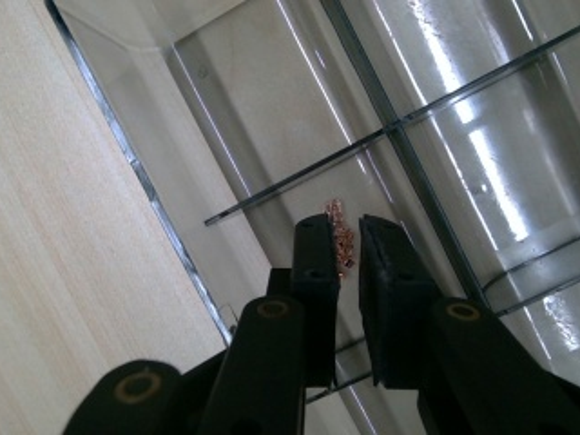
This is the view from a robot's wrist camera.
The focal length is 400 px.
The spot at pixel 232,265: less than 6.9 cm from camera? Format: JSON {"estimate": false}
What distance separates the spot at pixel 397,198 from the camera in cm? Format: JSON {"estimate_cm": 12.9}
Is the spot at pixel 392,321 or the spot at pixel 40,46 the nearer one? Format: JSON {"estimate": "spot at pixel 392,321"}
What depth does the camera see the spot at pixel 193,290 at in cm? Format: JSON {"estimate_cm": 14.2}
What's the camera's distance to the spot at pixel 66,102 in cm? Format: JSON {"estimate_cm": 14.0}
